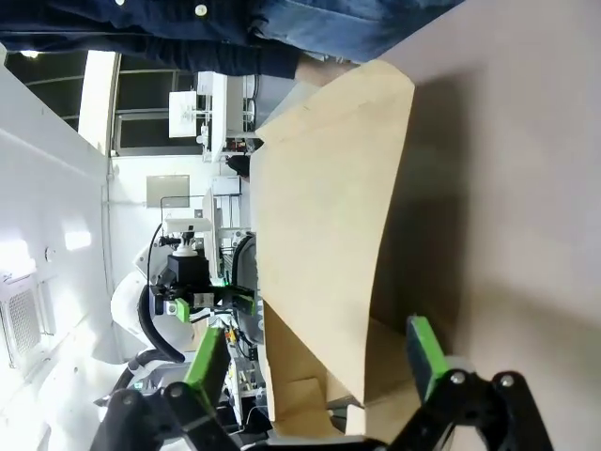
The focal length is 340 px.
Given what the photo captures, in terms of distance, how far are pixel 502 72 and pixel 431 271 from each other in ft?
0.50

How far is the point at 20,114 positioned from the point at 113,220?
3426 mm

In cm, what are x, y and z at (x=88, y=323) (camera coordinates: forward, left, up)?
(396.3, 295.1, -126.0)

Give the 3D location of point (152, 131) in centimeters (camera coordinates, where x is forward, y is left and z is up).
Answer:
(541.5, 261.5, 180.1)

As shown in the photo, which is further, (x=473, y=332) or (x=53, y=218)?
(x=53, y=218)

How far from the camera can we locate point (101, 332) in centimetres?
449.5

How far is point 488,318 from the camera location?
188 mm

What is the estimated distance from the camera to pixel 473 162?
0.20m

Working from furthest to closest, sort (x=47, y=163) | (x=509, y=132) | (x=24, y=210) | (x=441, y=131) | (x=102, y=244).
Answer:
(x=102, y=244), (x=47, y=163), (x=24, y=210), (x=441, y=131), (x=509, y=132)

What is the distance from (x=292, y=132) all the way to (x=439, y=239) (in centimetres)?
15.9

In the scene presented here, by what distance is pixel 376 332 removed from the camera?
27.6 centimetres

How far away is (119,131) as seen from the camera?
5.22 meters

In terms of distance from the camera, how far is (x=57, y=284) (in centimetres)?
305.3

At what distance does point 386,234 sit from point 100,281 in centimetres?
558.4

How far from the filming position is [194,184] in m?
5.73

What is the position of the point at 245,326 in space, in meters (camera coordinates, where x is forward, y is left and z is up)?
(0.606, 0.102, -0.172)

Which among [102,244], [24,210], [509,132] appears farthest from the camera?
[102,244]

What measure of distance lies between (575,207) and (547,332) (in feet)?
0.23

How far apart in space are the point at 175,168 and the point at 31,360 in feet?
13.52

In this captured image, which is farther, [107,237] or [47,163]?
[107,237]

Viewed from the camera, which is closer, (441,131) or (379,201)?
(379,201)

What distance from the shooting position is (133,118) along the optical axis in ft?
17.33

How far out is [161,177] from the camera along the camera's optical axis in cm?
553.7
